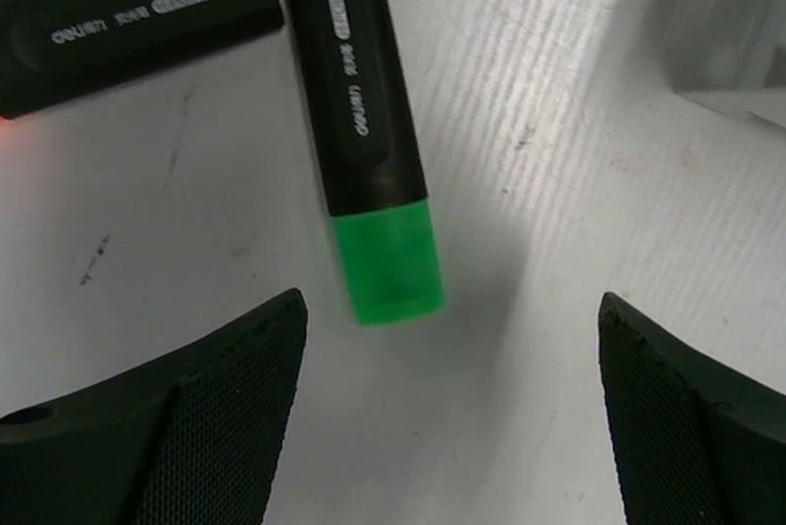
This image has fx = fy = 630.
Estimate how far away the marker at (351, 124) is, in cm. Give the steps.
Actual size ~ 2.6 cm
Opposite edges: (314, 132), (410, 112)
Size in the image = sqrt((410 - 314)**2 + (132 - 112)**2) = 98 px
Depth = focal length * actual size / size in the image = 630 * 2.6 / 98 = 16.7 cm
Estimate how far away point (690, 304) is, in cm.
20.3
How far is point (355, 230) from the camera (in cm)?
16.8
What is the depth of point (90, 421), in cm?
7.4
